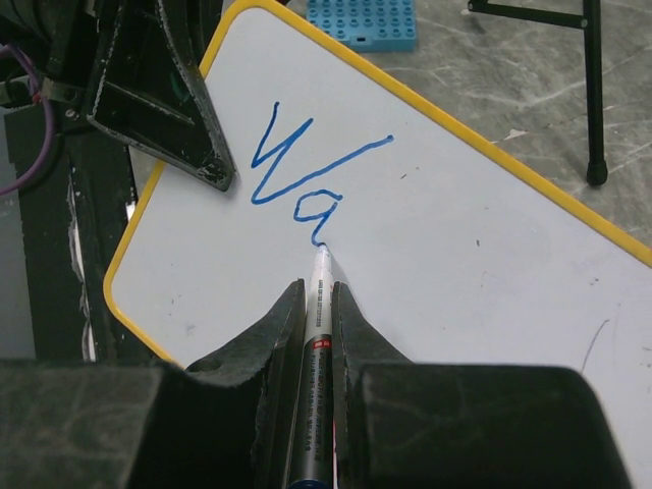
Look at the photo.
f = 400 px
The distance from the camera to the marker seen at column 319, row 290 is 155 mm.
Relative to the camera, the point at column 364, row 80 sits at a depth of 183 mm.
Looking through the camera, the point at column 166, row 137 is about 212 mm away.
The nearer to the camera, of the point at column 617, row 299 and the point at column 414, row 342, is the point at column 617, row 299.
